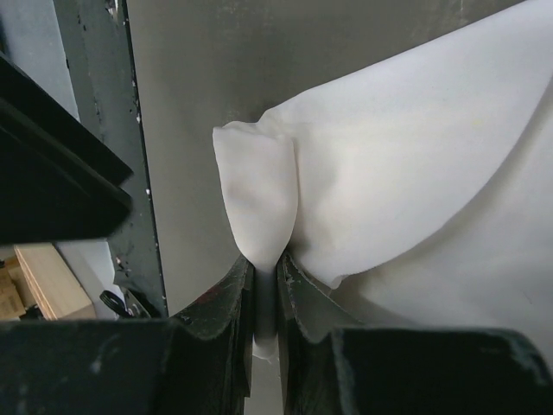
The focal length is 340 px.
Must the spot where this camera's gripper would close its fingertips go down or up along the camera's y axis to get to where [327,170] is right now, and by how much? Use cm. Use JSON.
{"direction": "up", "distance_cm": 3.4}

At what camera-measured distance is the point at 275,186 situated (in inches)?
4.78

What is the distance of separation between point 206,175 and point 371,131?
0.10 metres

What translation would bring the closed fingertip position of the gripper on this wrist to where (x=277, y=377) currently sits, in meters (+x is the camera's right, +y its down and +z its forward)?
(0.005, 0.076, 0.044)

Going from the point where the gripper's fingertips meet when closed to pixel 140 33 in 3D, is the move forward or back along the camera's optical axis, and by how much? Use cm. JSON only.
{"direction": "forward", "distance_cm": 4.3}

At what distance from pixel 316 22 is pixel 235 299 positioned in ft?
0.29

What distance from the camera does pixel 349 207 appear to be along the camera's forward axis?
0.12 meters

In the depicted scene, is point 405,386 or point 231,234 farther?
point 231,234

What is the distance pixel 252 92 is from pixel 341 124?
0.05 m

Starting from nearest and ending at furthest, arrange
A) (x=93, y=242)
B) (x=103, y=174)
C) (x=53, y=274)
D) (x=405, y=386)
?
1. (x=405, y=386)
2. (x=103, y=174)
3. (x=93, y=242)
4. (x=53, y=274)

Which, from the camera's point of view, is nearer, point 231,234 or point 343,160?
point 343,160

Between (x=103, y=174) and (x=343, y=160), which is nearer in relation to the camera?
(x=343, y=160)

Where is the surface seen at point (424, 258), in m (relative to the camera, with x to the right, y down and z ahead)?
(0.045, 0.015, 0.103)

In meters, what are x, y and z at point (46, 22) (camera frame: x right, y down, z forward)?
(-0.202, -0.165, 0.294)

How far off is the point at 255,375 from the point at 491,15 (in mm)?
212

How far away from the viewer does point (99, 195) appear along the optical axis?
0.301 feet

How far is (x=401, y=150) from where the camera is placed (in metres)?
0.10

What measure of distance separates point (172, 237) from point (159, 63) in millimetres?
117

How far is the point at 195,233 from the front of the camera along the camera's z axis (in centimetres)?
21.5

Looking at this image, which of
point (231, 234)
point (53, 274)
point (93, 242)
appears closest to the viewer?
point (231, 234)

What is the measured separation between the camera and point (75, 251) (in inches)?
20.80

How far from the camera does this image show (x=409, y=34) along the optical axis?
0.287ft

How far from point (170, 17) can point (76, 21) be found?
0.419ft

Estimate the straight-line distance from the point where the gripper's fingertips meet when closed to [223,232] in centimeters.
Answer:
4.8

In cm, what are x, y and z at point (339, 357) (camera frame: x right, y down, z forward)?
(0.7, 1.5, 3.6)

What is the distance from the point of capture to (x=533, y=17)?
0.226ft

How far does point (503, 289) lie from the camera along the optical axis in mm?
89
